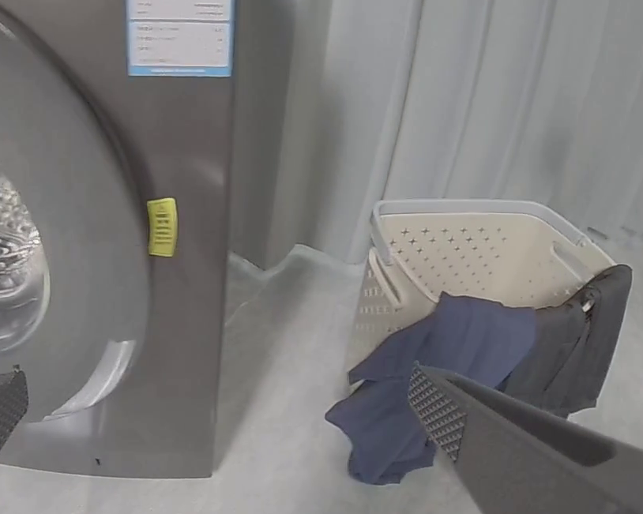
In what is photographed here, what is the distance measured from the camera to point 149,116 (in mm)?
248

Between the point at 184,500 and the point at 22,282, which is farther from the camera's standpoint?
the point at 184,500

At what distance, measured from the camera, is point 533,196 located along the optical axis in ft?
3.913

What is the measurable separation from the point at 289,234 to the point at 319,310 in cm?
20.3

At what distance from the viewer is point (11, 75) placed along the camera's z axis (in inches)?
6.67

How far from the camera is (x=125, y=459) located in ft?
1.691

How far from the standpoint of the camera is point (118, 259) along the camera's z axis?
262mm

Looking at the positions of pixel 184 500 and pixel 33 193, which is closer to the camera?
pixel 33 193

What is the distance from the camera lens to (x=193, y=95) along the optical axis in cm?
24.8

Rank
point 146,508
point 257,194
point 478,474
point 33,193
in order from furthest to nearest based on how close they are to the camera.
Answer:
point 257,194, point 146,508, point 33,193, point 478,474

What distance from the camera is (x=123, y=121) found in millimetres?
244

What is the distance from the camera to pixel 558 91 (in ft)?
3.359

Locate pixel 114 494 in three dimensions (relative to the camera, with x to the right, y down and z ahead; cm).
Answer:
(-28.5, 37.7, 54.4)

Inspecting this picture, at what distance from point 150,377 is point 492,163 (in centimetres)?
97.6

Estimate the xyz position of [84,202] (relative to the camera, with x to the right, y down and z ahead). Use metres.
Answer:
(-0.150, -0.031, 0.234)

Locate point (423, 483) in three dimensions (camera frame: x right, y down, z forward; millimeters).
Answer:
(180, 377, 678)

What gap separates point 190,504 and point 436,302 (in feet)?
1.495

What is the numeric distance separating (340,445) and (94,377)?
492 millimetres

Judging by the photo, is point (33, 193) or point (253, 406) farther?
point (253, 406)

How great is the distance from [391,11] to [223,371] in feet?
2.566

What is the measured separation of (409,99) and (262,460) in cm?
81.1

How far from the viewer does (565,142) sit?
1.084 metres

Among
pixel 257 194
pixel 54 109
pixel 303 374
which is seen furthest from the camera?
pixel 257 194
